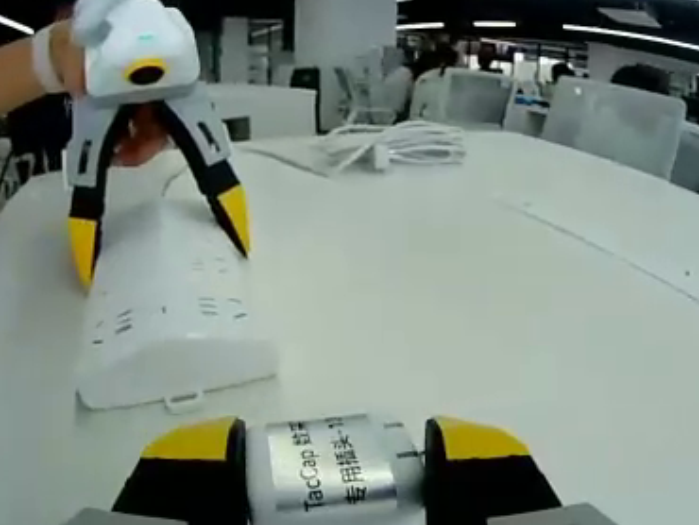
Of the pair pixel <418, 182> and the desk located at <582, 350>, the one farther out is pixel <418, 182>.
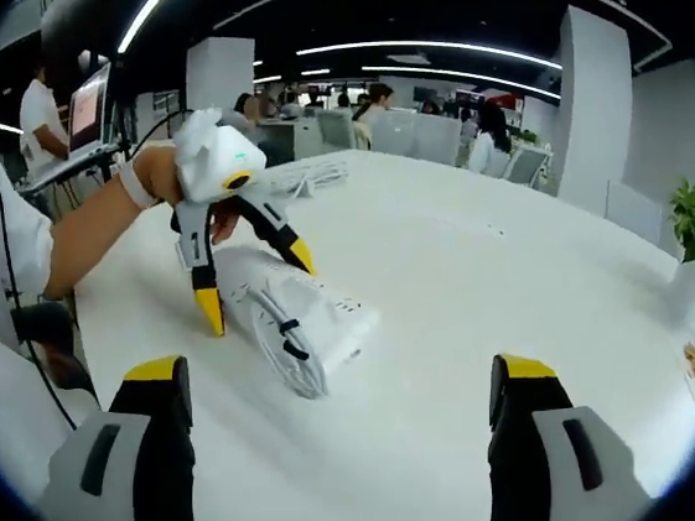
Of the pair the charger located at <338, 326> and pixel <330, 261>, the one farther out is pixel <330, 261>.
